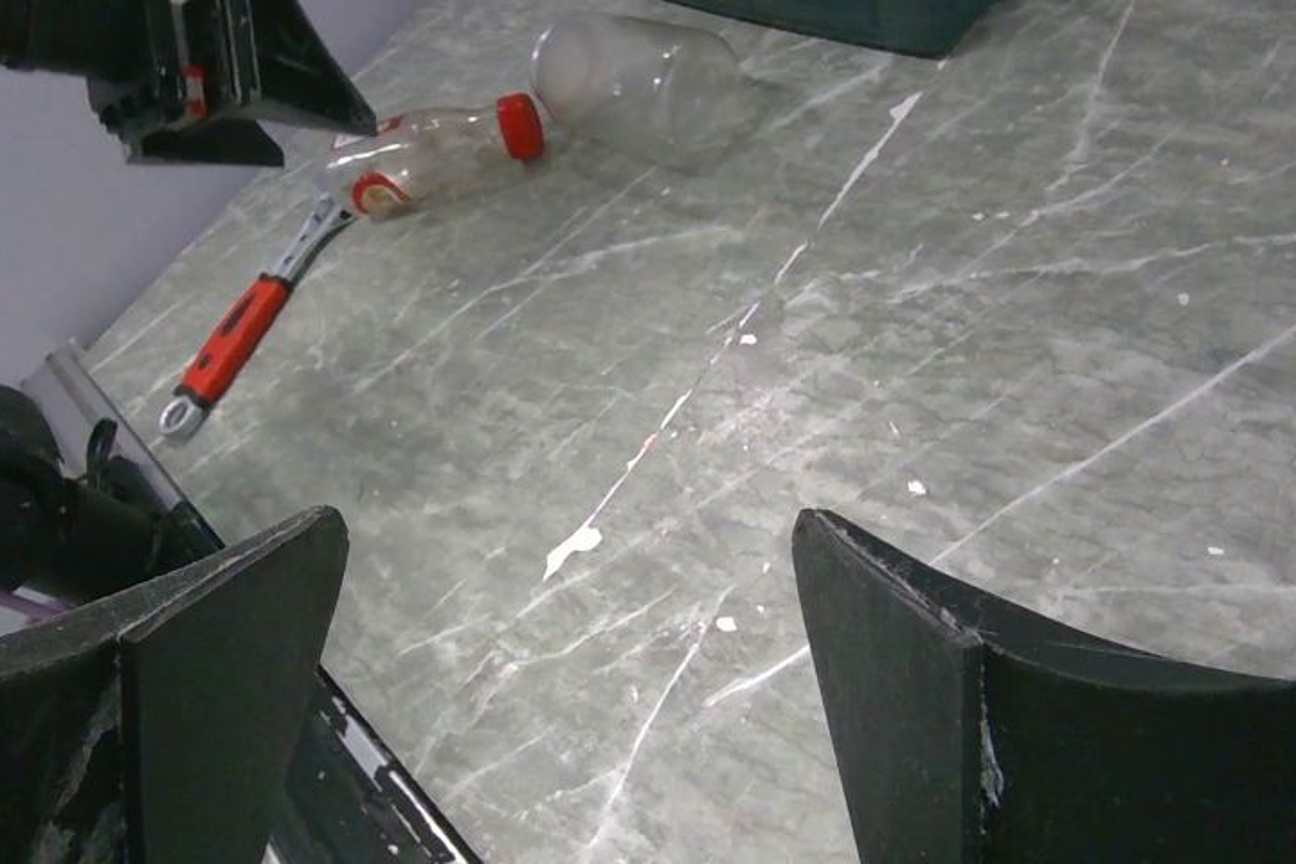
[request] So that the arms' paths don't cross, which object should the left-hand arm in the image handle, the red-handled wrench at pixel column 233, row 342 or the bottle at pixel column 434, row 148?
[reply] The red-handled wrench.
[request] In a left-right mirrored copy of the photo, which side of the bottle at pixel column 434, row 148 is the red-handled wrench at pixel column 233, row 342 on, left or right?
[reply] Right.
